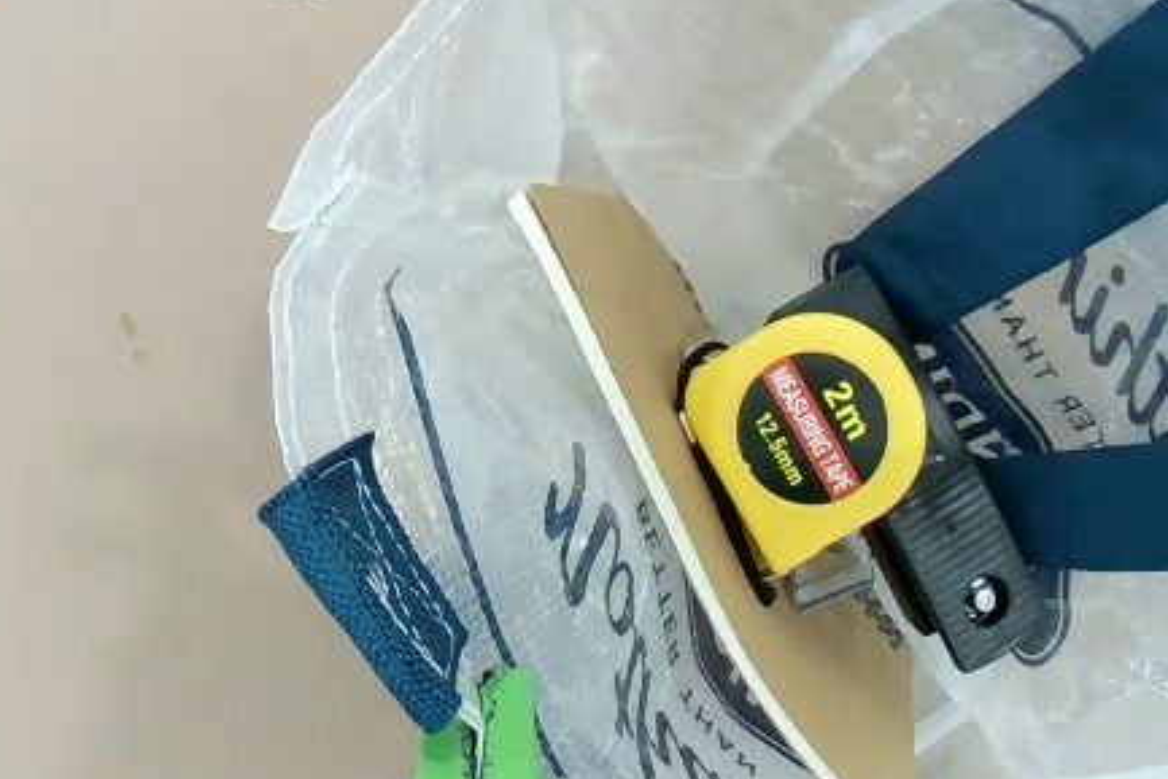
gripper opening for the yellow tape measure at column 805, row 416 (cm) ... 5
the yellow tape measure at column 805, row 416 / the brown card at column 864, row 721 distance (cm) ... 8
